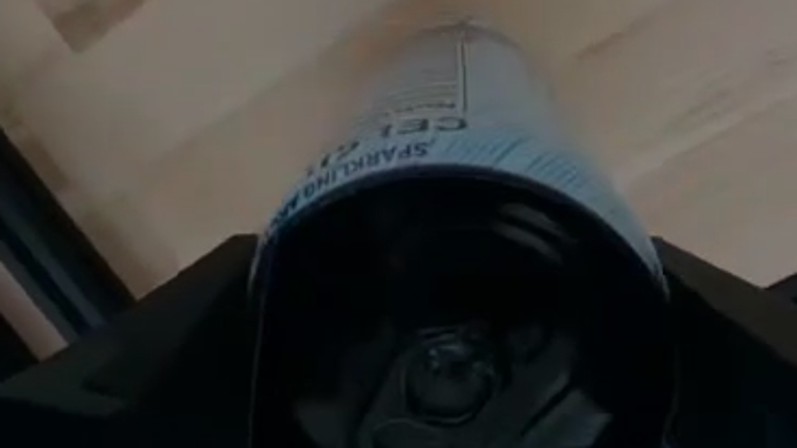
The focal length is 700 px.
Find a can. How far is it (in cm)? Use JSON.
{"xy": [464, 386], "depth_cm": 8.6}
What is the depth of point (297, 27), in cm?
23.5
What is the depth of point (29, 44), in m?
0.245
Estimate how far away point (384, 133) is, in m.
0.096
